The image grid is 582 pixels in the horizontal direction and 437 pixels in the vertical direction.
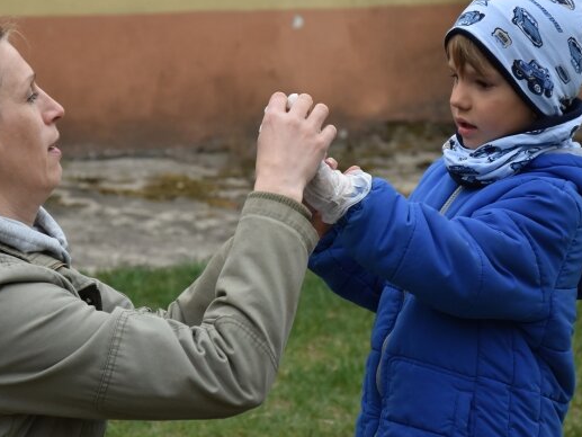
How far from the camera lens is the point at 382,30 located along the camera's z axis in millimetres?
10193

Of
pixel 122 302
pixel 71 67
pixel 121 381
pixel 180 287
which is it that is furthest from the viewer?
pixel 71 67

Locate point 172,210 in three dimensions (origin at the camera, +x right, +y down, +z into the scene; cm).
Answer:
(-79, -6, 861)

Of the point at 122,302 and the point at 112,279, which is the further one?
the point at 112,279

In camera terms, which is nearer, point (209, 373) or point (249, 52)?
point (209, 373)

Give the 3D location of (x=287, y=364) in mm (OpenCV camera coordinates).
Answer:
(-15, 631, 5627)

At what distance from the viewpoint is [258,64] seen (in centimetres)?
1000

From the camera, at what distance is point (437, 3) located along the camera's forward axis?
10241 mm

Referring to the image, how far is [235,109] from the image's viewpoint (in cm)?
1007

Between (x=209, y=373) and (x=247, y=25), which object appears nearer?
(x=209, y=373)

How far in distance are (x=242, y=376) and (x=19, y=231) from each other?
48 centimetres

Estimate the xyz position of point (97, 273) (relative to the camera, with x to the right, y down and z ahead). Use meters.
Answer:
(-1.02, 0.29, 6.83)

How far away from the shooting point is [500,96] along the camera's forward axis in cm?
270

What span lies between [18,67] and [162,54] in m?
7.66

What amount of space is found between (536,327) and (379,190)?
0.47m

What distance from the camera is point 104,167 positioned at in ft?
31.8

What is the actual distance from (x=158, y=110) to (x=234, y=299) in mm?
7985

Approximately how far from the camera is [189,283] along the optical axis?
21.6 feet

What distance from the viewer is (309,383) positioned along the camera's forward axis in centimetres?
536

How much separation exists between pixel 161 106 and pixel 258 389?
799 cm

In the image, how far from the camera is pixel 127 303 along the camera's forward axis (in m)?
2.57

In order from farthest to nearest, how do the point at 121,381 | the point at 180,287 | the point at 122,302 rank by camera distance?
the point at 180,287, the point at 122,302, the point at 121,381

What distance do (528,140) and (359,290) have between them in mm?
558
